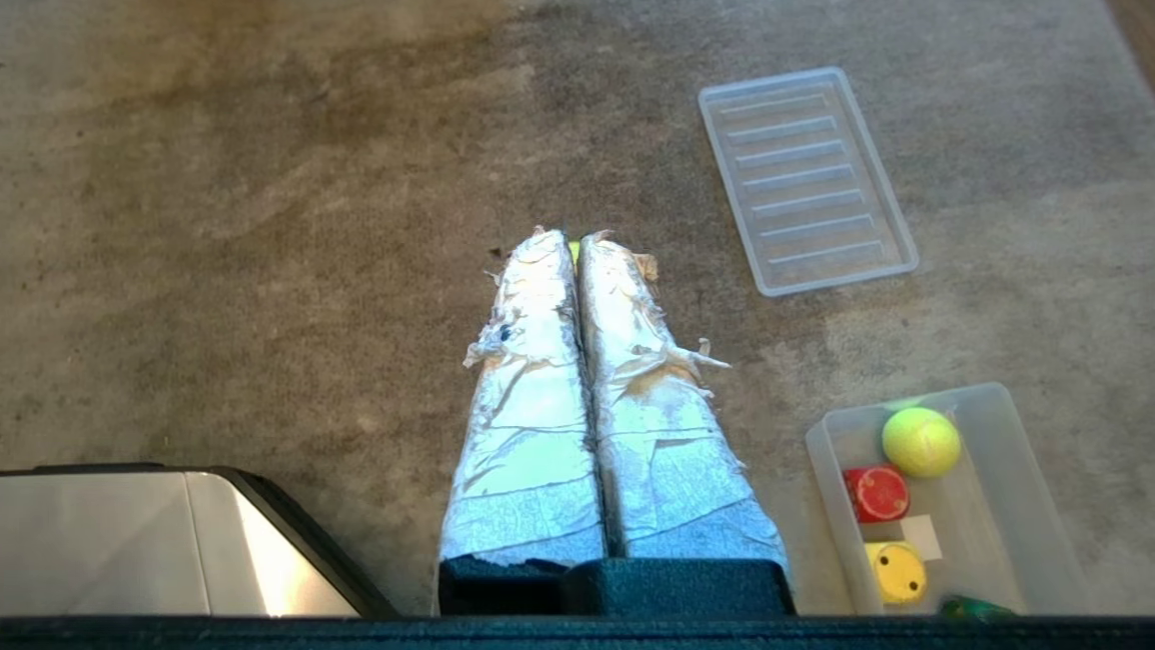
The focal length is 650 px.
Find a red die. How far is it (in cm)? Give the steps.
Location: (875, 493)
Edges: (875, 466), (881, 522)
Size in the image = sqrt((881 - 875)^2 + (522 - 466)^2) = 56 px
Actual size: about 5.1 cm
Depth = focal length * actual size / size in the image = 650 * 5.1 / 56 = 59.2 cm
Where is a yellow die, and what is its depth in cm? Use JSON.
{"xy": [897, 572], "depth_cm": 59.0}
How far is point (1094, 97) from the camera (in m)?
0.792
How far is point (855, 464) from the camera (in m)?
0.660
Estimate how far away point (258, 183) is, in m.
0.802
